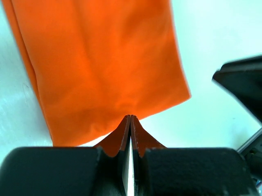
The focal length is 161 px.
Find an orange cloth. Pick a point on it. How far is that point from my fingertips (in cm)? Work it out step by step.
Where the fingertips would meet: at (129, 119), depth ≈ 14.9 cm
Orange cloth: at (102, 61), depth ≈ 17.9 cm
Forward = object depth − fingertip depth = 17.9 − 14.9 = 3.0 cm
Right of the fingertips ≈ -3.1 cm
Down from the fingertips ≈ -6.1 cm
Distance = √(forward² + right² + down²) = √(3.0² + (-3.1)² + (-6.1)²) = 7.5 cm
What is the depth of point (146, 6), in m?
0.196
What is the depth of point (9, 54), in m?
0.152
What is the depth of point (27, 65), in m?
0.157
